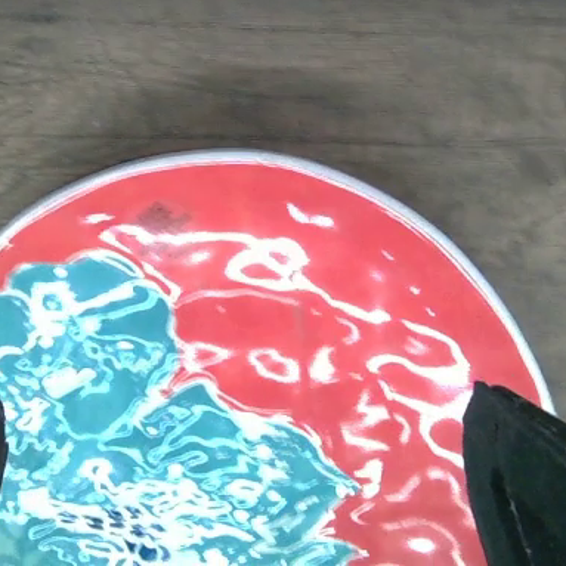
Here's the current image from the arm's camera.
Would the red plate at (334, 321) need to be moved right to sit directly in line with the unmoving gripper?

No

Is the pink plate at (238, 336) to the right of the red plate at (334, 321) or to the left of it, in the image?

Left

